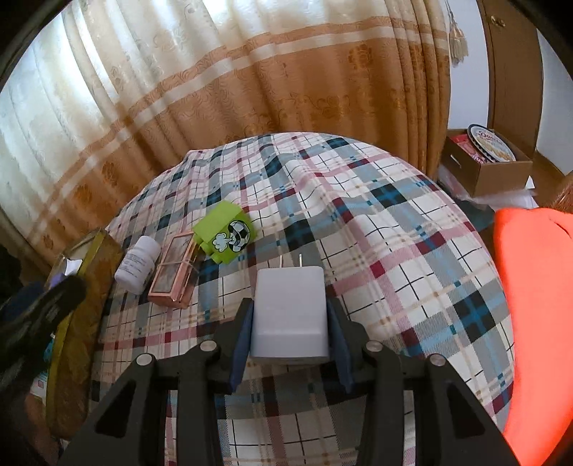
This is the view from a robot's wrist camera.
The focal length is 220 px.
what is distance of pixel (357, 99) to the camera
Roughly 0.515 metres
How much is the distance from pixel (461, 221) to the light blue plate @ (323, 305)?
Light blue plate not found
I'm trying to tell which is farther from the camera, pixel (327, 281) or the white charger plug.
Pixel (327, 281)
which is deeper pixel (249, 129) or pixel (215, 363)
Pixel (249, 129)
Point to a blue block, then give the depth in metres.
No blue block visible
